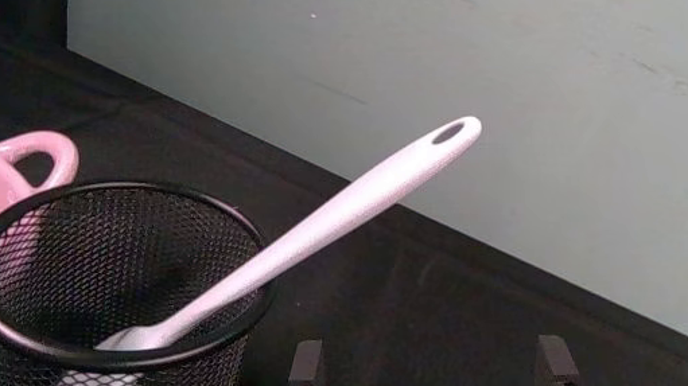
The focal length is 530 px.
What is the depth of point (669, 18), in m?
0.610
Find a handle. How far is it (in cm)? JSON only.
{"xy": [423, 159], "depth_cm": 16.8}
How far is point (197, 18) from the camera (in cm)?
79.4
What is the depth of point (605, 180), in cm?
70.0
